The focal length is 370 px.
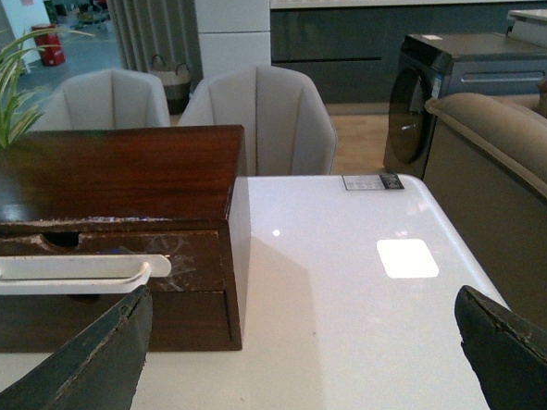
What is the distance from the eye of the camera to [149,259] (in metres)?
0.374

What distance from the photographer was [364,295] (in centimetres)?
57.5

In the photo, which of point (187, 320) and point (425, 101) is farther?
point (425, 101)

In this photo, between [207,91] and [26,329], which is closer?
[26,329]

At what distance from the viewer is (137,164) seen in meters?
0.464

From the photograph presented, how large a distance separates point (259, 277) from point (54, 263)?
0.320 metres

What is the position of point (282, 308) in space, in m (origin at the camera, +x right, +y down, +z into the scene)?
(0.014, 0.156, 0.548)

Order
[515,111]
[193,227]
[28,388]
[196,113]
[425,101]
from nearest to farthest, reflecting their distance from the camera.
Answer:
[28,388], [193,227], [196,113], [515,111], [425,101]

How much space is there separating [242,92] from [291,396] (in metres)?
0.922

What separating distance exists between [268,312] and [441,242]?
368 millimetres

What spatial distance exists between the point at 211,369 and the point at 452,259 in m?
0.456

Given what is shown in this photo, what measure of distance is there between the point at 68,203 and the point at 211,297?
183 millimetres

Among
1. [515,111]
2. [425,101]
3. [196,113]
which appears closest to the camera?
[196,113]

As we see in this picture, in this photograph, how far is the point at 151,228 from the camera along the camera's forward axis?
14.26 inches

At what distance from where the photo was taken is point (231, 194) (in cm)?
40.2

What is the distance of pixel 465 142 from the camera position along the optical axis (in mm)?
1479

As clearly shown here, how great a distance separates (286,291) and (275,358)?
129 millimetres

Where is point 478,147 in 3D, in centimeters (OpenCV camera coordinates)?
(77.3, -21.7, 139.4)

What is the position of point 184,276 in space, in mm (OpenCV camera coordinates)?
(-95, 77, 393)

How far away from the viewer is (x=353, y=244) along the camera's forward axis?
2.256ft

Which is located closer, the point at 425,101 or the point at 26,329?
the point at 26,329

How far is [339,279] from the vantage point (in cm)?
60.8

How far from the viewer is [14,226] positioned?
358 millimetres
